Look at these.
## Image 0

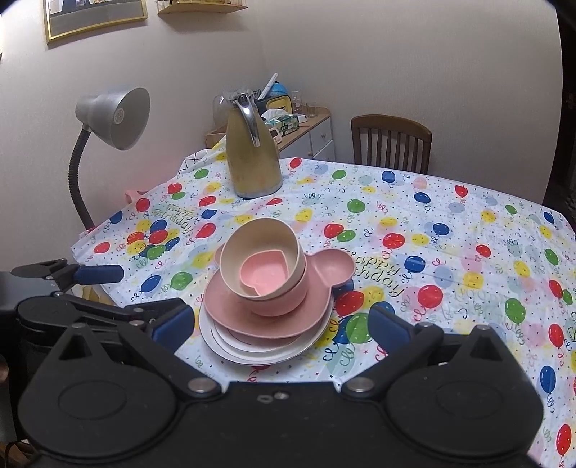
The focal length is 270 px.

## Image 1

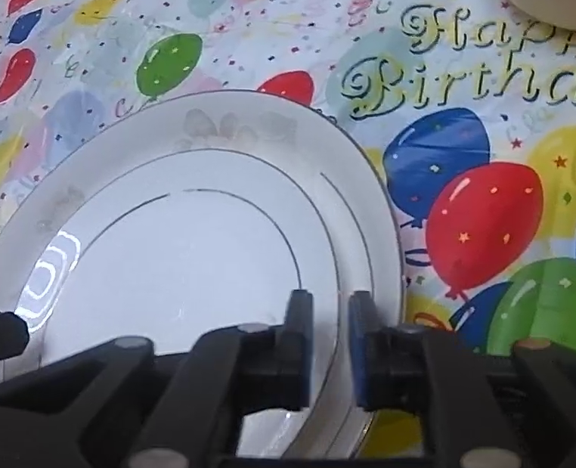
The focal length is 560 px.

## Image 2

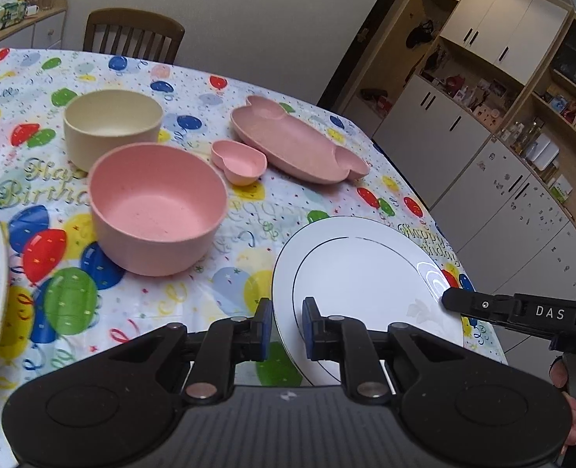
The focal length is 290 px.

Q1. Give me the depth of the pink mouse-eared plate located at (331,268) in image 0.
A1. 16.0 inches

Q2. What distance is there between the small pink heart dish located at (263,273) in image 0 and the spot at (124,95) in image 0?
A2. 16.7 inches

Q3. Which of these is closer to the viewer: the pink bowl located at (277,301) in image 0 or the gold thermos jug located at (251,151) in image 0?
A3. the pink bowl

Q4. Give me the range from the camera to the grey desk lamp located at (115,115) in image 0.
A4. 15.2 inches

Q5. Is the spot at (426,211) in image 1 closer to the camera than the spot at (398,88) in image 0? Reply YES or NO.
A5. YES

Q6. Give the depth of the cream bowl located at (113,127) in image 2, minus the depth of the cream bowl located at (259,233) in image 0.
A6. -3.6 inches

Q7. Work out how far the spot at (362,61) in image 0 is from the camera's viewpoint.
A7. 41.6 inches

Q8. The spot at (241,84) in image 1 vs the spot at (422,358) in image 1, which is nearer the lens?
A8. the spot at (422,358) in image 1

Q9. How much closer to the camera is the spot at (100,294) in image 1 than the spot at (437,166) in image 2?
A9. 71.4 inches

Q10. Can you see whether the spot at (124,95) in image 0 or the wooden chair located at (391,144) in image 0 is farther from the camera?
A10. the wooden chair located at (391,144) in image 0

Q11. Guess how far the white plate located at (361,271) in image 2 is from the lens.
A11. 8.0 inches

